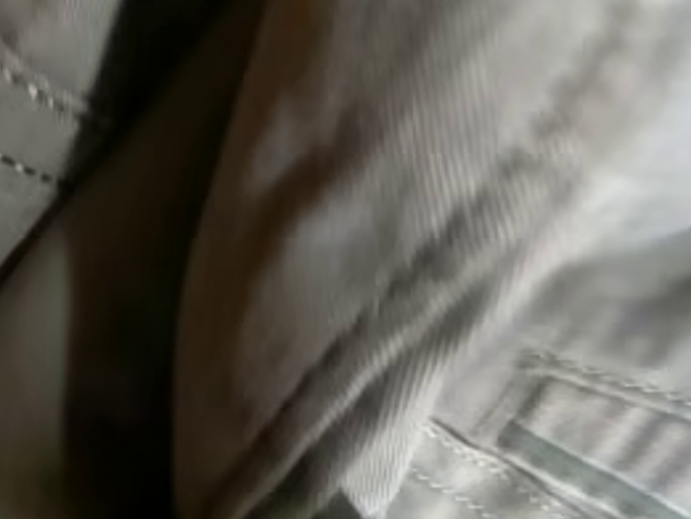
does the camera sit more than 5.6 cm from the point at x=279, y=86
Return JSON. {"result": true}
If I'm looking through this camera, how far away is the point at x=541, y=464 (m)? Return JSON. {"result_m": 0.154}
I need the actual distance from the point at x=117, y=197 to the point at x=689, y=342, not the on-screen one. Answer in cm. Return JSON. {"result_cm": 10.2}
